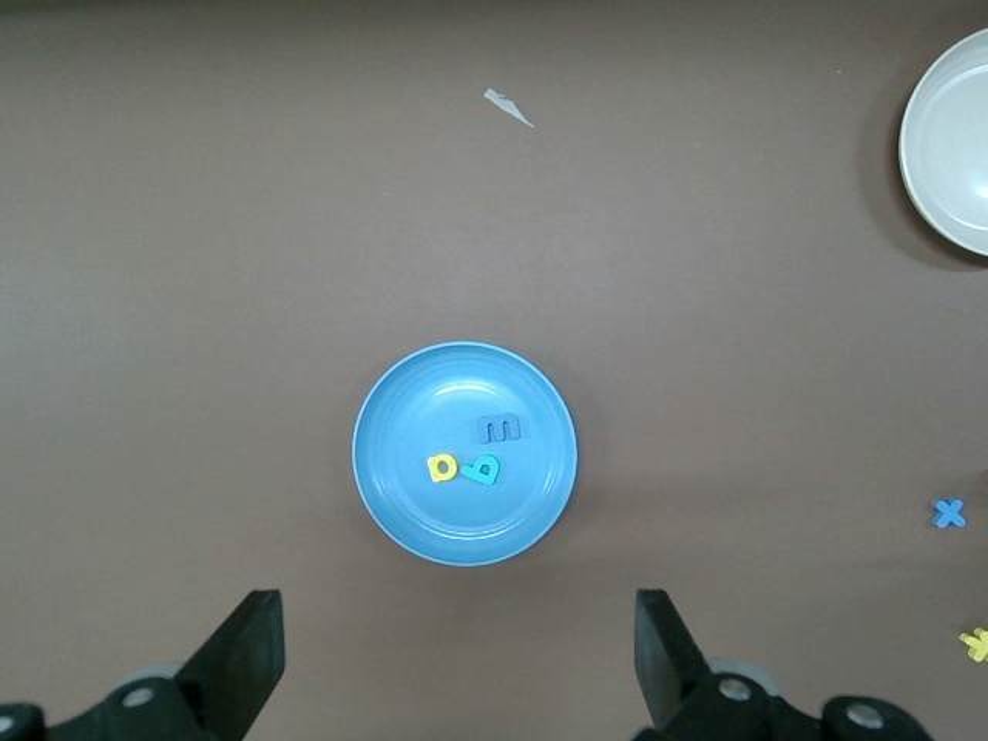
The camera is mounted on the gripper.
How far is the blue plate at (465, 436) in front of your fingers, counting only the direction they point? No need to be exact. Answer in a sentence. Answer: The fingertips would draw level with the blue plate at (465, 436) after a forward move of 15 inches.
